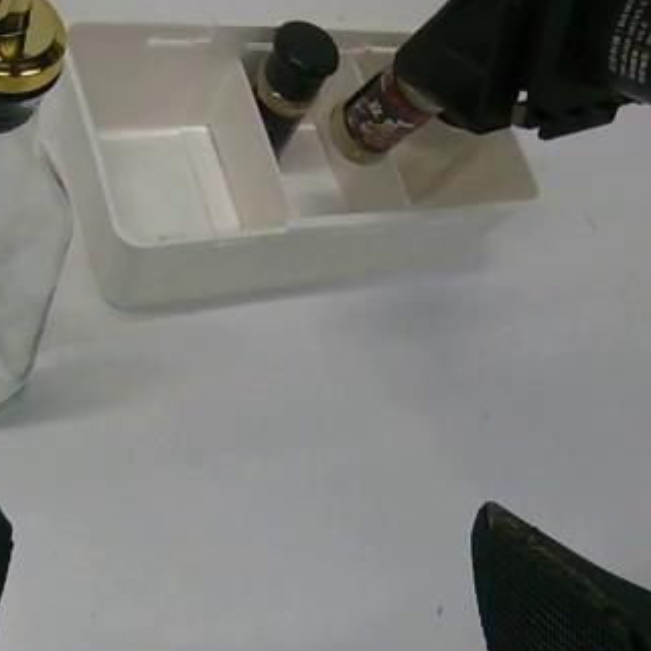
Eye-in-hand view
the white tray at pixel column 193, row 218 left-right offset relative to the gripper	4.5 centimeters left
the small jar at pixel column 301, row 61 left-right relation to gripper	right
the white tray depth value	52.2 centimeters
